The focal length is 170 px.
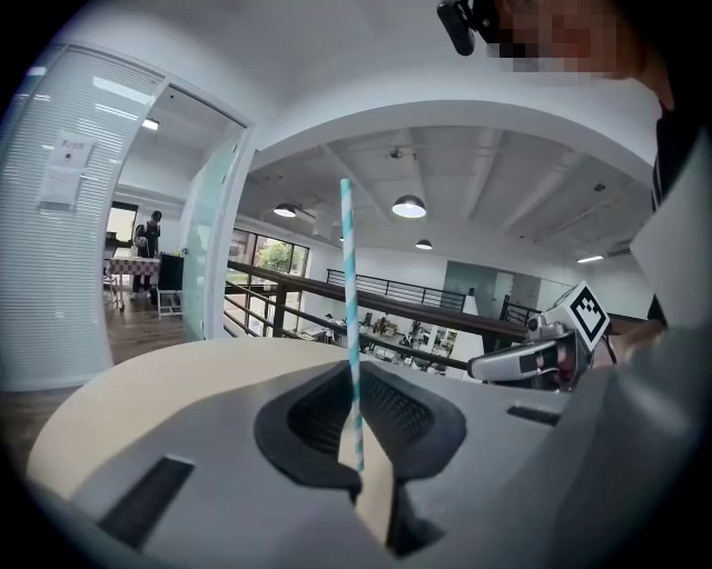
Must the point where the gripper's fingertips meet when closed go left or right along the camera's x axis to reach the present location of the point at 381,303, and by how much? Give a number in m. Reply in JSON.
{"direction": "right", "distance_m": 0.121}

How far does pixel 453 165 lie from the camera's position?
2924 mm

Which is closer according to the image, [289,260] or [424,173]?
[424,173]

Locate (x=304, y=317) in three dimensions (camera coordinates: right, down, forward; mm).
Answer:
(-330, 242, 1068)

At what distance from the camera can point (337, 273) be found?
7.89 meters

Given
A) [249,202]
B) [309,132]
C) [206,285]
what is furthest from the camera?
[249,202]

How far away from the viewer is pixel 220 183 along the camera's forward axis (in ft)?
3.93

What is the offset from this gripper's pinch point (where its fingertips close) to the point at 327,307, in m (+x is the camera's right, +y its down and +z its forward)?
(-1.422, 1.363, 8.640)

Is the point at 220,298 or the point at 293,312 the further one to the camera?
the point at 220,298

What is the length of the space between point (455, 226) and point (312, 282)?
21.664 ft

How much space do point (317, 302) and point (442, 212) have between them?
259.65 inches

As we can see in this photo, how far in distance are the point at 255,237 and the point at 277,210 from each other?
2.21m

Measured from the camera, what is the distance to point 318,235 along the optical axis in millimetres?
4746

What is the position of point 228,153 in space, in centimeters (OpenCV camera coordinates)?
(-125.6, -127.1, 120.2)

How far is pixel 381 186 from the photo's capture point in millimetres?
4314

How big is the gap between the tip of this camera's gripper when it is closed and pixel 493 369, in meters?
0.14

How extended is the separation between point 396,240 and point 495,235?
390.0 cm

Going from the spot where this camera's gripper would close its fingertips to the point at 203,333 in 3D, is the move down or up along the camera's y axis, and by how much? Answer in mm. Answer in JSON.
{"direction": "down", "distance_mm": 479}

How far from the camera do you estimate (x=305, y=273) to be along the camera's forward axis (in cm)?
739.2

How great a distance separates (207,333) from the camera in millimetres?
1287

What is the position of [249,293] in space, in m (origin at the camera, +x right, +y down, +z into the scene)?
(-0.950, 0.122, 1.383)

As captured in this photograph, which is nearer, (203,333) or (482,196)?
(203,333)

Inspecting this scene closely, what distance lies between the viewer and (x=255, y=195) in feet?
13.23

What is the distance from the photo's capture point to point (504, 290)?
520.2cm

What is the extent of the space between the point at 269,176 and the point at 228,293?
3771 mm

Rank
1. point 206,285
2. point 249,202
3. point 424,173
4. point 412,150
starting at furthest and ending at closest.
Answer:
point 249,202 > point 424,173 > point 412,150 > point 206,285

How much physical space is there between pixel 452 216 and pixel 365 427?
21.761 ft
